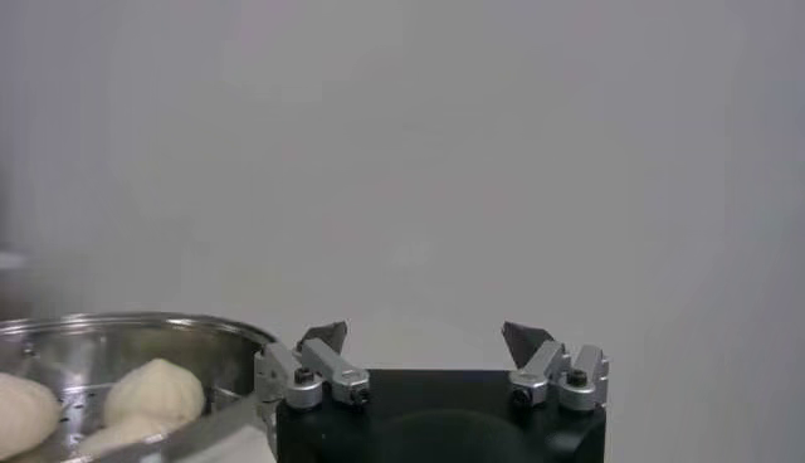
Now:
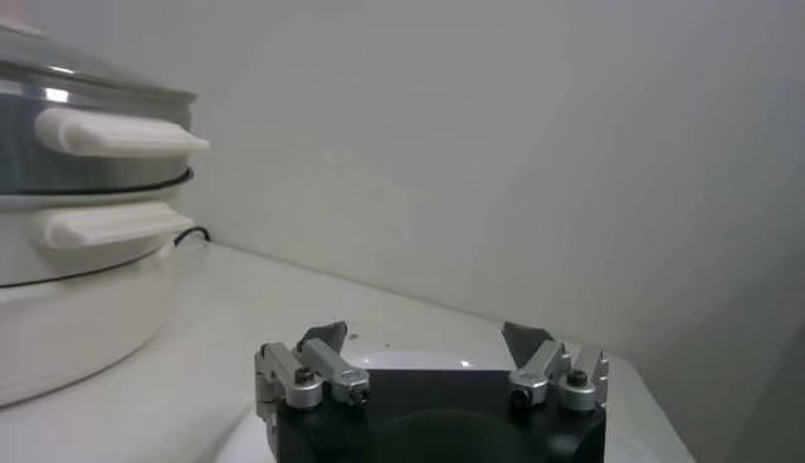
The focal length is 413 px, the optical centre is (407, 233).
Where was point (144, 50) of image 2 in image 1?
[254, 259]
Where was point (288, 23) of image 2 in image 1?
[385, 225]
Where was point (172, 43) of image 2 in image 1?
[279, 251]
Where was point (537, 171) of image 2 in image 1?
[712, 384]
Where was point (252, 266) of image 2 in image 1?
out of view
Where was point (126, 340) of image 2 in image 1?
out of view
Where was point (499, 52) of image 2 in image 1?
[631, 241]
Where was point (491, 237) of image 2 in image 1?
out of view
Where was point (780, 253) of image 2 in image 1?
out of view
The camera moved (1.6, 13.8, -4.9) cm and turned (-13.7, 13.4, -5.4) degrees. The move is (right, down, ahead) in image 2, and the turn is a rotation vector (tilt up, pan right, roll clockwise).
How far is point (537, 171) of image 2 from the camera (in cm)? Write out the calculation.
Same point in image 1: (712, 384)
Lens distortion: small
With the camera's turn undone = (712, 384) rotated by (13.7, -13.4, 5.4) degrees = (563, 287)
Shift in y = 287 − 171 = 116 px
Pixels from centre = 287 − 233 = 54 px
Depth = (focal length × move down − pixels from centre × move ahead) / shift = (413 × 13.8 − 54 × (-4.9)) / 116 = (5699.4 − (-264.6)) / 116 = 5964 / 116 = 51.4 cm
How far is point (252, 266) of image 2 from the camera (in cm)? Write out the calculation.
Same point in image 1: out of view, so can't triangulate
Depth ≈ 58.4 cm
